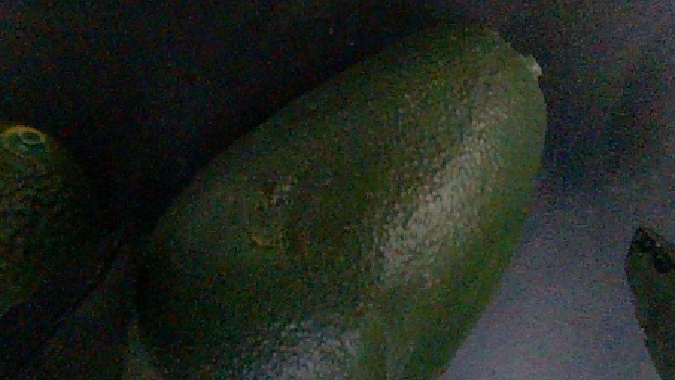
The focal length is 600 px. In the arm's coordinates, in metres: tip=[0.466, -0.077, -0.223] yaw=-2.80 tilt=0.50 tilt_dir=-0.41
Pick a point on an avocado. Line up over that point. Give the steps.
Avocado: at (337, 268)
Where the gripper would land: (367, 244)
Error right in the picture ≈ 0.000 m
Error up in the picture ≈ 0.002 m
Picture right, in the arm's axes = (cos(yaw), sin(yaw)) = (cos(-2.80), sin(-2.80)) = (-0.942, -0.335)
Picture up, in the arm's axes = (-sin(yaw), cos(yaw)) = (0.335, -0.942)
Move = error right × picture right + error up × picture up = 0.000 × (-0.942, -0.335) + 0.002 × (0.335, -0.942) = (0.001, -0.002) m
New position = tip + move = (0.466, -0.077) + (0.001, -0.002) = (0.467, -0.079) m
Distance to move = √(0.001² + (-0.002)²) = 0.002 m
Already lined up (within 0.02 m)? 0.002 < 0.02, so yes
